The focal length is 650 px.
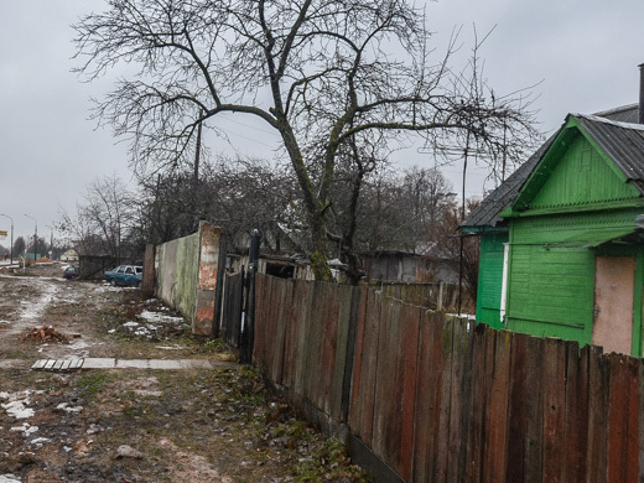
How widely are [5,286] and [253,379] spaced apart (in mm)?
22464

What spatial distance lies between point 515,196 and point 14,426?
9.42m

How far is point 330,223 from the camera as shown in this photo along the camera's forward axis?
22.8 meters

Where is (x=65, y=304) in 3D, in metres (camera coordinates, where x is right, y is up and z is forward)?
(-8.58, -2.10, 20.30)

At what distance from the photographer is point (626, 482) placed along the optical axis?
2969 mm

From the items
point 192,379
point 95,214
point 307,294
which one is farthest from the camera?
point 95,214

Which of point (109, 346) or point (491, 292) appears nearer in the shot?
point (109, 346)

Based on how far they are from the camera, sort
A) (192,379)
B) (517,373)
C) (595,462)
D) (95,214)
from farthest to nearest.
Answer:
1. (95,214)
2. (192,379)
3. (517,373)
4. (595,462)

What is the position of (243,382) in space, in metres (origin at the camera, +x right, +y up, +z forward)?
(-1.13, -1.94, 8.85)

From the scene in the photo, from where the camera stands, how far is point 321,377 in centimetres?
665

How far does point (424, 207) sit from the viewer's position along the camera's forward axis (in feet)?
160

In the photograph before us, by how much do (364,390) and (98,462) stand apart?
236 centimetres

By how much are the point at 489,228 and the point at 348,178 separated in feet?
10.4

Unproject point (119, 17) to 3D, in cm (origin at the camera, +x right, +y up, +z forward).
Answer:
(-383, 421, 1164)

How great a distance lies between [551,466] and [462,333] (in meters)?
1.01

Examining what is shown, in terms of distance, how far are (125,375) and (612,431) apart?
7.14 metres

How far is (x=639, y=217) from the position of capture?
373 inches

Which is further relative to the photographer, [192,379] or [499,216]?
[499,216]

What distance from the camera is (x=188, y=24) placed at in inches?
474

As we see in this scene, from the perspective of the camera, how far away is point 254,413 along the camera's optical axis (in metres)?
7.52

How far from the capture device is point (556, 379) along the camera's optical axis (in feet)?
11.3

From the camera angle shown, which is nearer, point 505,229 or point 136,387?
point 136,387

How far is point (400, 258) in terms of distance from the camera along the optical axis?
114 ft
